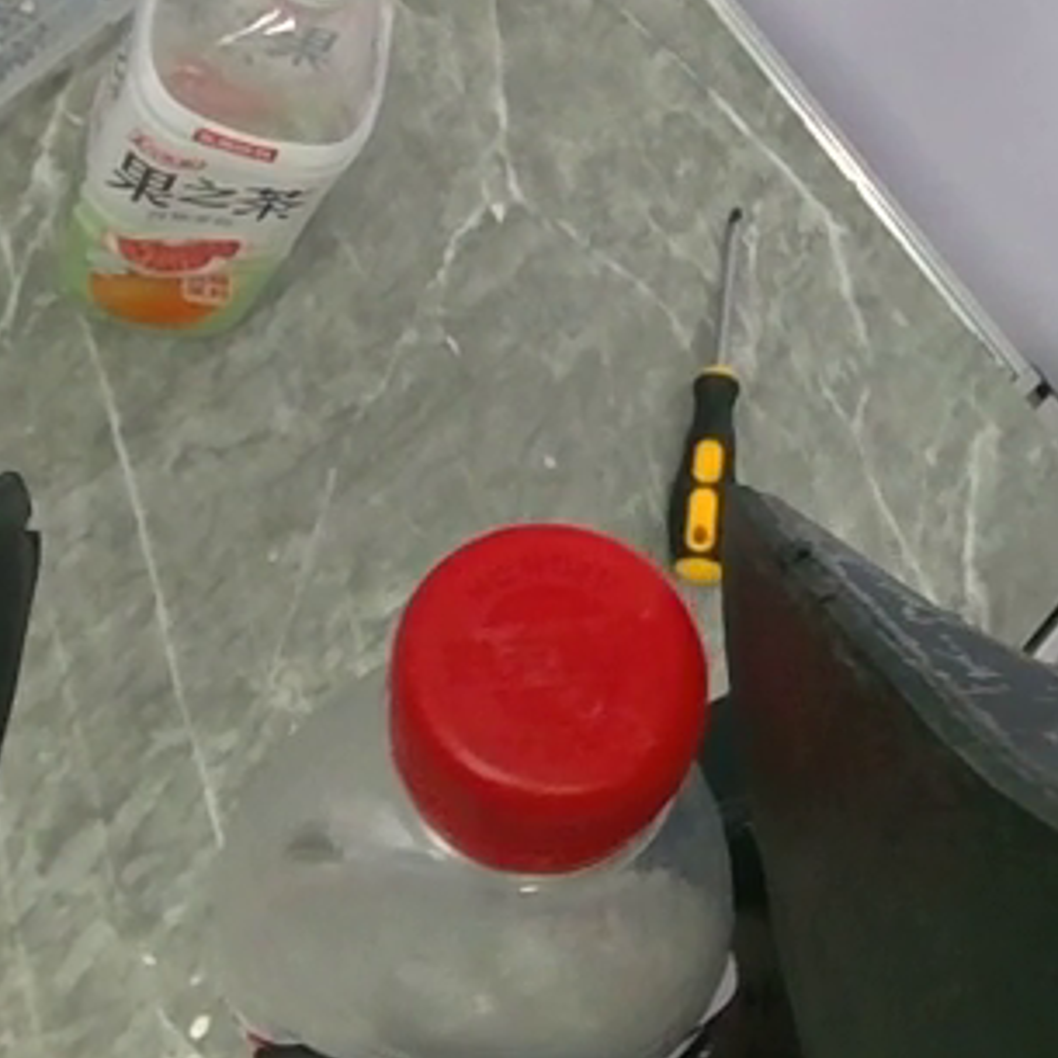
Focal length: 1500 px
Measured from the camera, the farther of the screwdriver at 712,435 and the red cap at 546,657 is the screwdriver.
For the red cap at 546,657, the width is 31 millimeters.
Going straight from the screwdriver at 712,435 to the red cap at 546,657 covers 545 millimeters.
